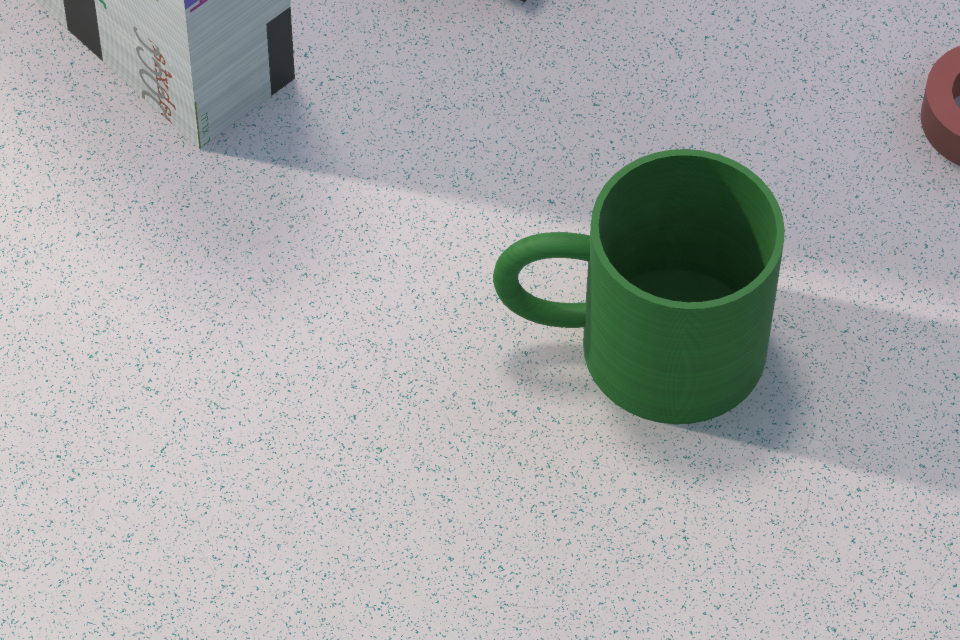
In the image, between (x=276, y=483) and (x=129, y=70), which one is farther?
(x=129, y=70)

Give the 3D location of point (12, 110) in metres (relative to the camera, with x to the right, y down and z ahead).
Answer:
(-0.196, -0.088, 1.408)

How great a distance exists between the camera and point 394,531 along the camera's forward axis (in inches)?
51.19

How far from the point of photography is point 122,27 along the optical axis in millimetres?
1381

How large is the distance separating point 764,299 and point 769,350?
0.233 feet

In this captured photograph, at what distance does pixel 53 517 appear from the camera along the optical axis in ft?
4.27

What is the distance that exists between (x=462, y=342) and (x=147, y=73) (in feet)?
0.58

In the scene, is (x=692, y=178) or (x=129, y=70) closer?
(x=692, y=178)

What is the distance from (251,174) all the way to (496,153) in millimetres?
102

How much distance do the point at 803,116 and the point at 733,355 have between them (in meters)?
0.16

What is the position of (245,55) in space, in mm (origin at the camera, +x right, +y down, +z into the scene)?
(-96, -108, 1375)

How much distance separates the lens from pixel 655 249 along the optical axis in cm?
134.9

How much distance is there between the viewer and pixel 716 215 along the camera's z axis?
132.4 centimetres

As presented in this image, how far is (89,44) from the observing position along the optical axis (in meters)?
1.42

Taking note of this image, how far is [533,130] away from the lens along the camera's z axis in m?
1.41

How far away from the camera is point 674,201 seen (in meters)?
1.32

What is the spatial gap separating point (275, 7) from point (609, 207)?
172 mm

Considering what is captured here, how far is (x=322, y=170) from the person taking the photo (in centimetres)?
139.3

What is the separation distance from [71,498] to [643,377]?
22.7cm

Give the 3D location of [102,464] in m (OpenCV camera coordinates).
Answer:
(-0.148, 0.057, 1.315)
